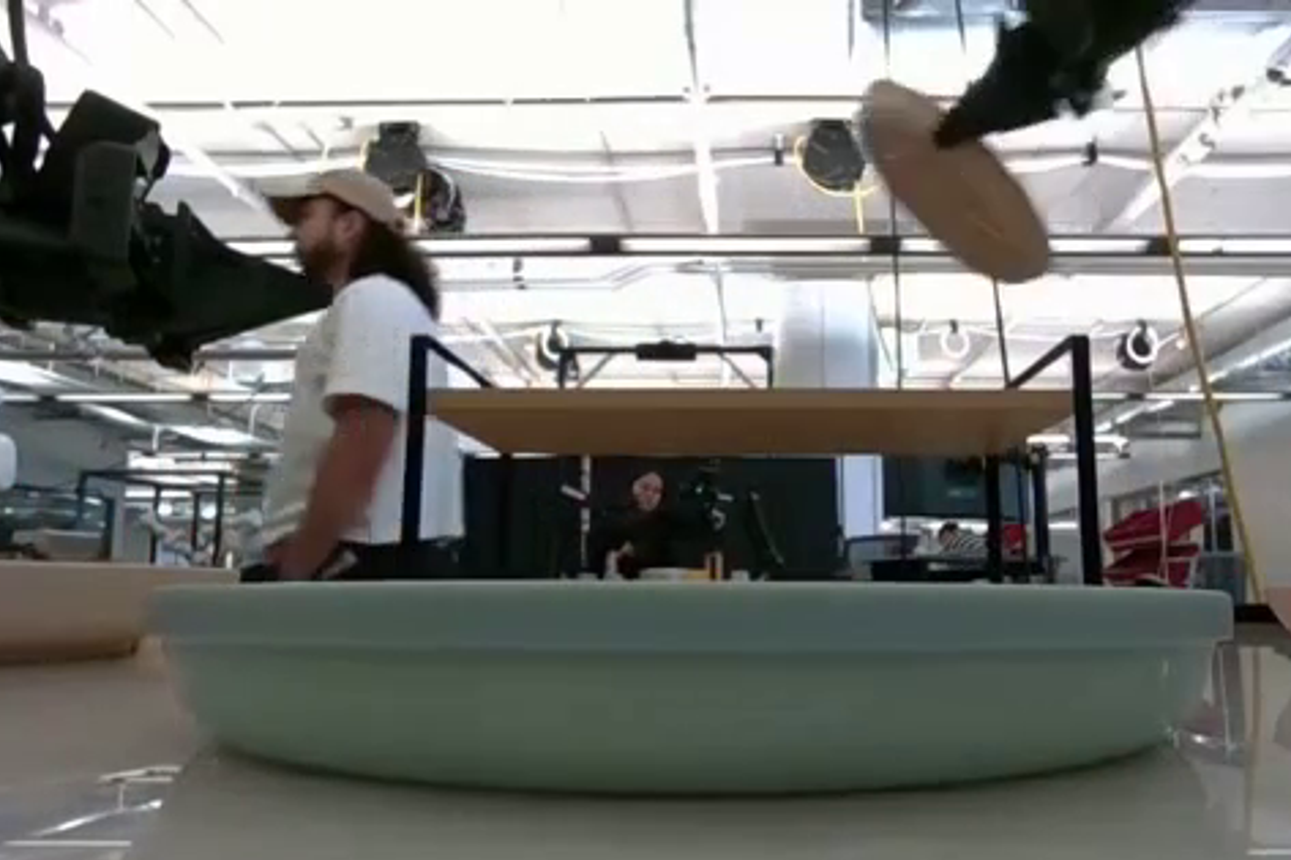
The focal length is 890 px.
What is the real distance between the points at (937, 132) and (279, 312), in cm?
39.1
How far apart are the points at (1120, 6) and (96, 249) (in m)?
0.509
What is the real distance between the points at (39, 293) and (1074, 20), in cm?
50.7
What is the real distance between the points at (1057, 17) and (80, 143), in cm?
43.9
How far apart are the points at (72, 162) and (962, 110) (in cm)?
45.0
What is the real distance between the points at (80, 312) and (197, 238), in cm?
6.4
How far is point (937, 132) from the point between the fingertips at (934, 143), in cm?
0.8
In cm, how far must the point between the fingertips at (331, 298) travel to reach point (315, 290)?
1.1
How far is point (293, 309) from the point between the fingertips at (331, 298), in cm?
2.3
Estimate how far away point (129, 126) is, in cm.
43.2
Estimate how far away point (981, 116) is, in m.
0.529
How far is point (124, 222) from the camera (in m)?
0.366
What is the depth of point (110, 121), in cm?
42.9
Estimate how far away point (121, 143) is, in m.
0.369
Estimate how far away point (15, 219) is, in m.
0.407
